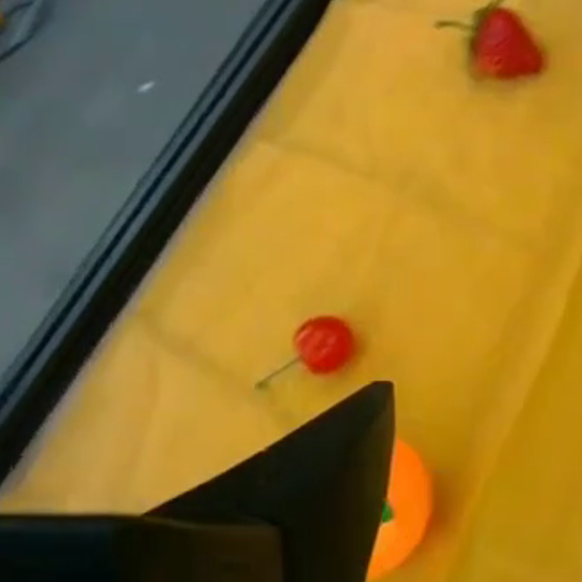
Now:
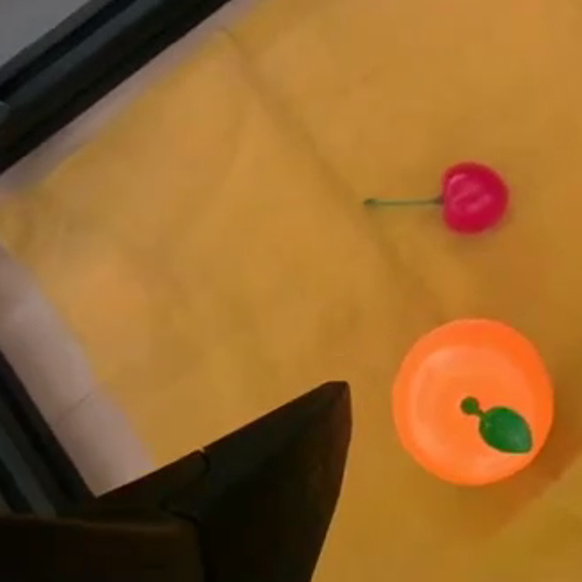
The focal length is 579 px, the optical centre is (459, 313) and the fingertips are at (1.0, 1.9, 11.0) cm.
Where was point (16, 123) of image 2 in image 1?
out of view
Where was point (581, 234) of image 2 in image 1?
[424, 332]
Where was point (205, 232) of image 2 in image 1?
[148, 463]
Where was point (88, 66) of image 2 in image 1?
[42, 377]
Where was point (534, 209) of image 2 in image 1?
[382, 330]
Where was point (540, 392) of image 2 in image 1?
[417, 481]
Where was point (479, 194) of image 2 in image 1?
[325, 339]
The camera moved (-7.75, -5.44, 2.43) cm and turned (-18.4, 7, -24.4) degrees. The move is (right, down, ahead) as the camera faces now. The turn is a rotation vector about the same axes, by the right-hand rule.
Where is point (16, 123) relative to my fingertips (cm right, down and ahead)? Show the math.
Same point in image 1: out of view, so can't triangulate
Depth by eye ≈ 22.3 cm
Right of the camera ≈ -17.3 cm
Down from the camera ≈ -7.4 cm
From the fingertips = (right, down, depth) - fingertips = (-17.3, -7.4, 22.3) - (1.0, 1.9, 11.0) = (-18.3, -9.3, 11.3) cm
Would closing now pinch that exact spot? no
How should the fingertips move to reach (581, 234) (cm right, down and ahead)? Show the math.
Same point in image 1: (424, 332)
Lens distortion: small
With the camera's turn undone = (424, 332) rotated by (18.4, -7, 24.4) degrees = (386, 112)
Shift in x = 386 - 581 = -195 px
Pixels from centre = 386 - 459 = -73 px
Depth = (focal length * move right - pixels from centre * move ahead) / shift = (579 * (-7.75) - (-73) * 2.43) / (-195) = (-4487.25 - (-177.39)) / (-195) = -4309.86 / (-195) = 22.1 cm
Right of the camera = (x - centre x) * depth / focal length = (581 - 459) * 22.1 / 579 = 4.7 cm
Down from the camera = (y - centre y) * depth / focal length = (234 - 313) * 22.1 / 579 = -3.0 cm
From the fingertips = (right, down, depth) - fingertips = (4.7, -3.0, 22.1) - (1.0, 1.9, 11.0) = (3.7, -4.9, 11.1) cm
Would closing now pinch that exact spot? no
